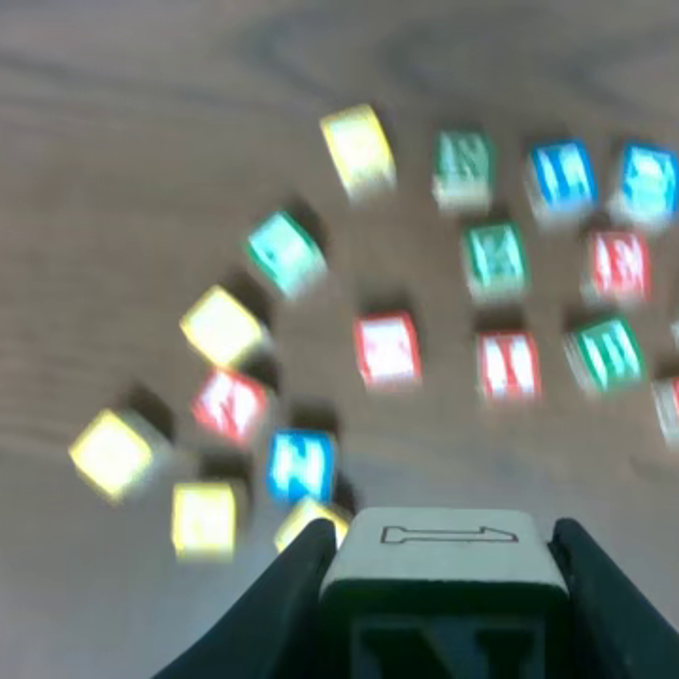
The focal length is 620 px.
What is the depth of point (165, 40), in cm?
37.2
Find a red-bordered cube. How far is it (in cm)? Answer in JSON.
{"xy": [510, 374], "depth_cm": 32.6}
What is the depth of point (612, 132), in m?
0.38
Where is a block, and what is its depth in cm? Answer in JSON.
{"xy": [225, 331], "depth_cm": 32.2}
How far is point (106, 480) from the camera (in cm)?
31.1
